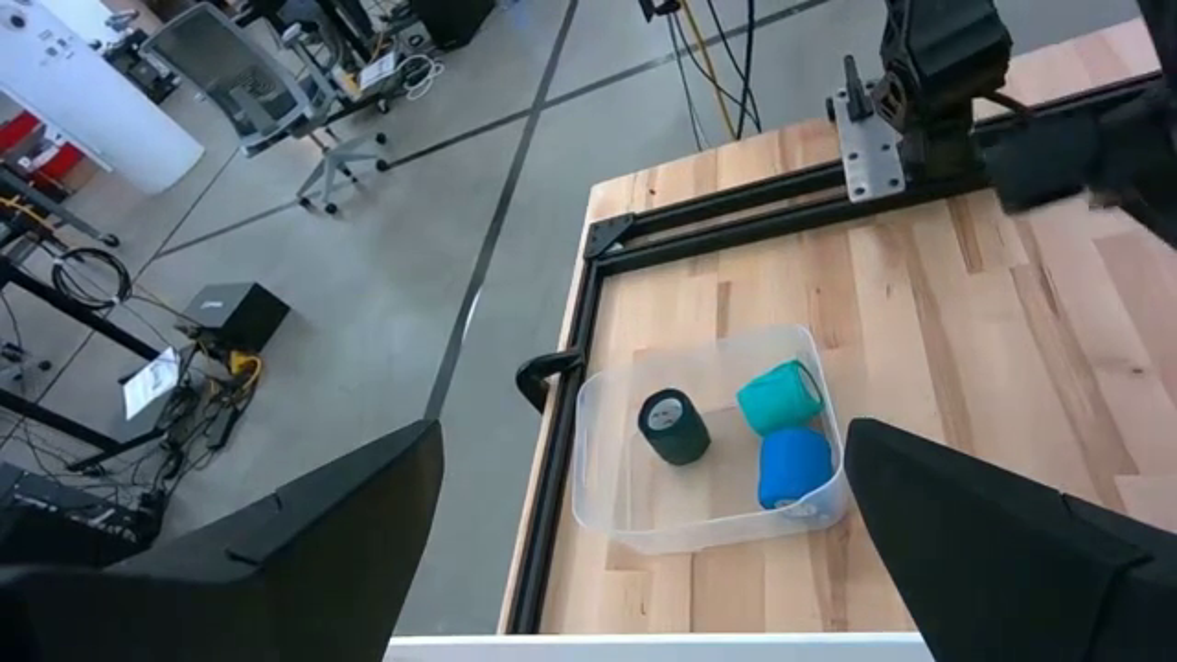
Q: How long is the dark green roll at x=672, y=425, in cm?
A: approx. 6.6 cm
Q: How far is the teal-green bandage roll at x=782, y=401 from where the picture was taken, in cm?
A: approx. 45.3 cm
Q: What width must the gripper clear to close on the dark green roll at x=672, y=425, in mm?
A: approx. 44 mm
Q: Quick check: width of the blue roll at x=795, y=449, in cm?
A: approx. 5.0 cm
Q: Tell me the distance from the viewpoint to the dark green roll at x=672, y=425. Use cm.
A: approx. 46.7 cm
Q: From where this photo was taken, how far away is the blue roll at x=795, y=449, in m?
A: approx. 0.431 m
